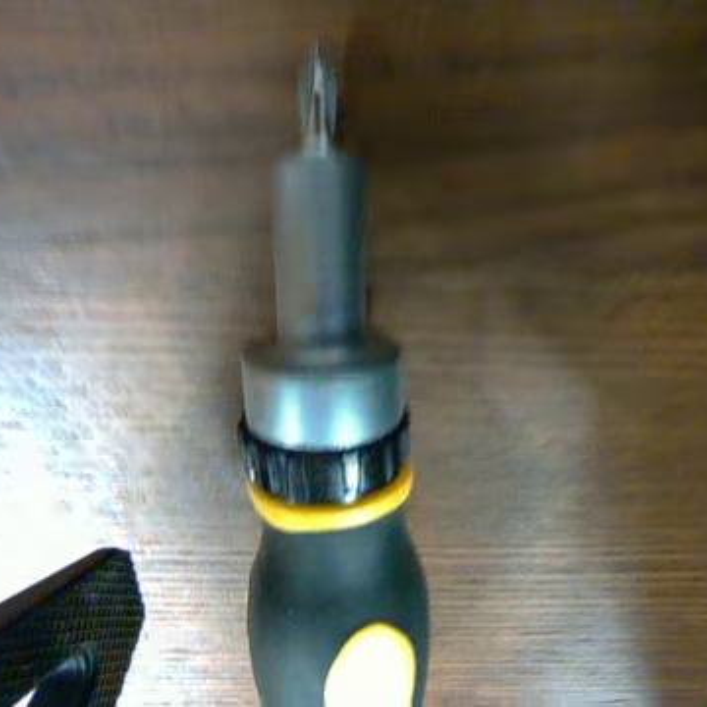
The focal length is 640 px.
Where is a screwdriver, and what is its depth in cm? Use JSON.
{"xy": [338, 596], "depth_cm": 9.0}
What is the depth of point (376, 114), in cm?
8.6
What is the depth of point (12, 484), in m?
0.111
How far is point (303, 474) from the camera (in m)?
0.083
